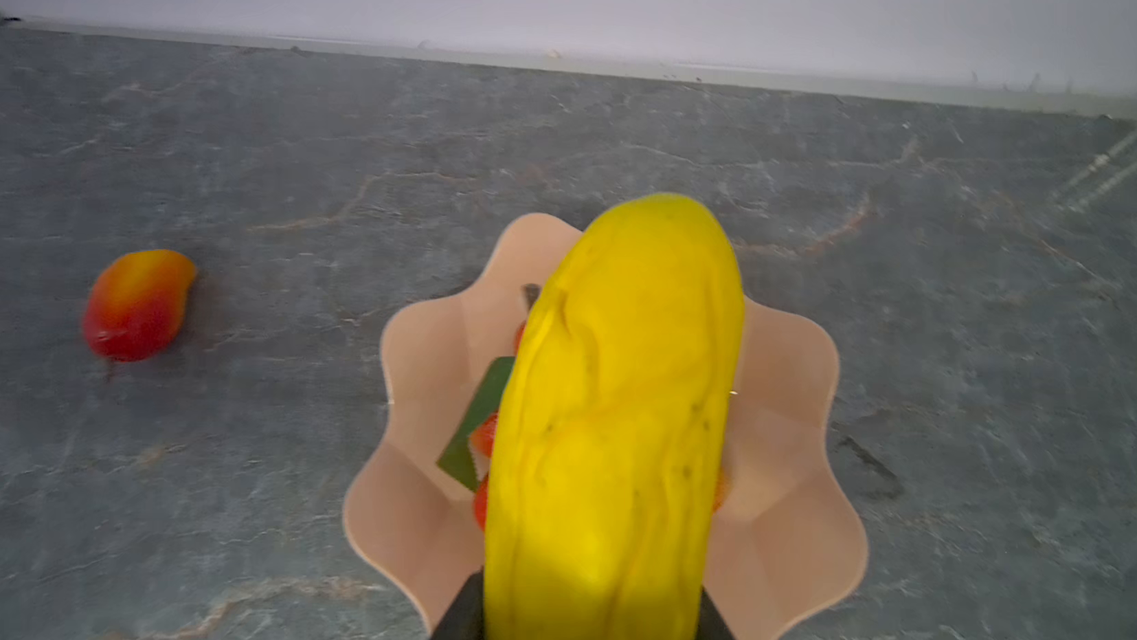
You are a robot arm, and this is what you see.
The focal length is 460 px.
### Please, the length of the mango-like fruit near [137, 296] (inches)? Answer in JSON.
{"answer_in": 3.0}

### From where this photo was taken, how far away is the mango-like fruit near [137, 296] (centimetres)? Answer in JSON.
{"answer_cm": 31.0}

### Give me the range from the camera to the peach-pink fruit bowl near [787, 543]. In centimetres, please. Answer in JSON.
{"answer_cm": 22.4}

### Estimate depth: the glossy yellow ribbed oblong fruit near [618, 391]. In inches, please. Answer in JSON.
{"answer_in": 2.7}

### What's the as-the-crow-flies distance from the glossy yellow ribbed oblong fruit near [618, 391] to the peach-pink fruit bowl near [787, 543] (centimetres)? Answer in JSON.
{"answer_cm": 20.2}

